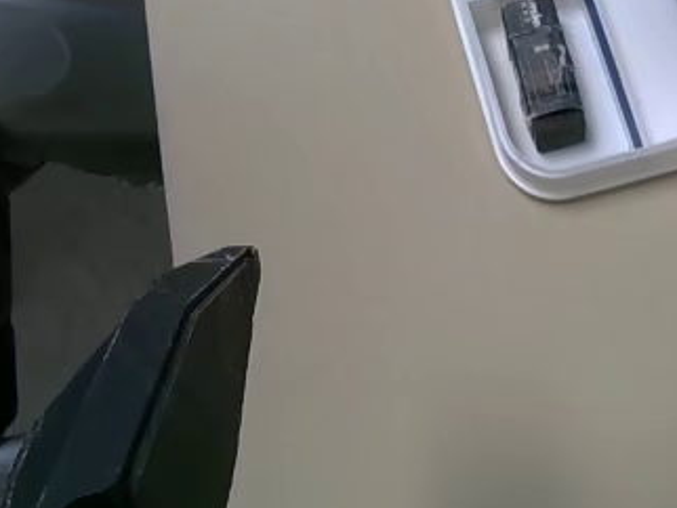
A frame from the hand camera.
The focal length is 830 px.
How far away from the viewer does the spot at pixel <522, 422> sit? Answer: 8.4 in
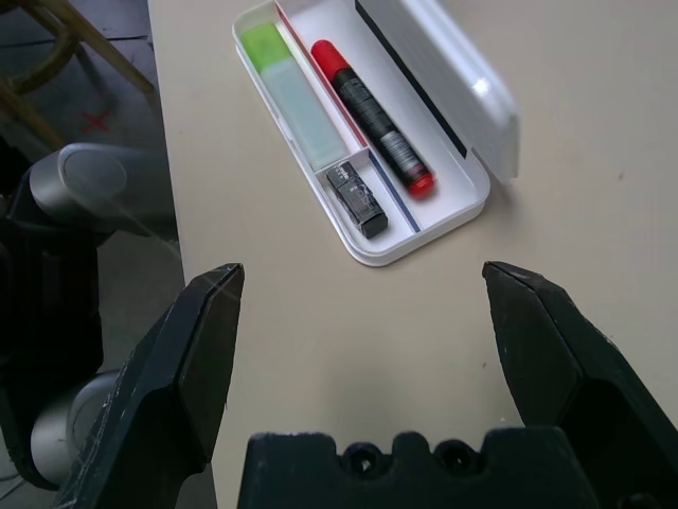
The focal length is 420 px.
How far away from the viewer does the spot at pixel <598, 42> sit? Answer: 10.4 in
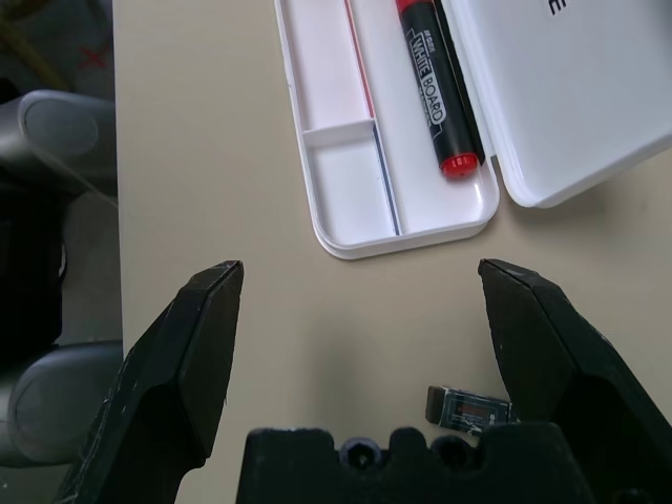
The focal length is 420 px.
How far away from the viewer does the spot at pixel <247, 224> sit? Answer: 8.1 in
